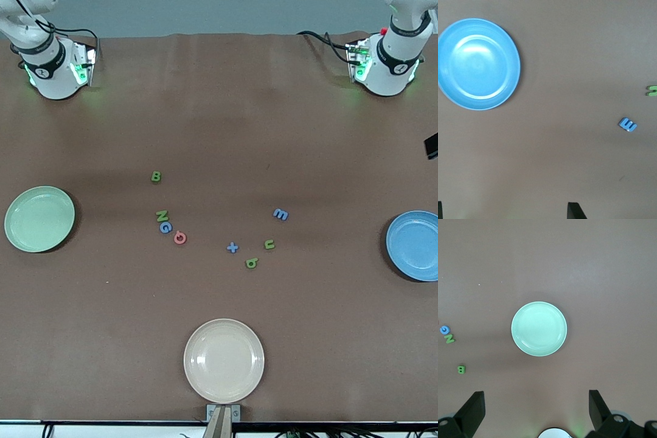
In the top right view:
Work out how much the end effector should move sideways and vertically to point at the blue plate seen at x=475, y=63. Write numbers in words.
nine centimetres left / twenty centimetres up
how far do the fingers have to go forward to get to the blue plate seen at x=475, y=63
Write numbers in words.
thirty-five centimetres
